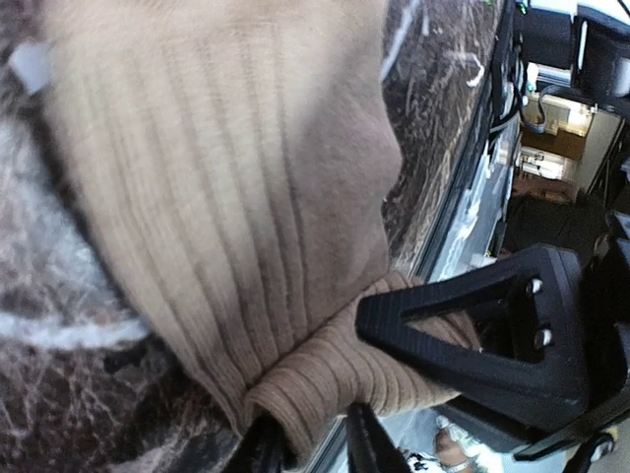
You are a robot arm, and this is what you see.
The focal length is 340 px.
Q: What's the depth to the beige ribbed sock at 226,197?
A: Around 0.058m.
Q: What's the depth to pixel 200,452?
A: Around 0.075m.
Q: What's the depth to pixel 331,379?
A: Around 0.084m.
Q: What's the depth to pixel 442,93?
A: Around 0.138m.
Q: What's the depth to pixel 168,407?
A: Around 0.062m.
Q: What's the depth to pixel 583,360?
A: Around 0.070m.
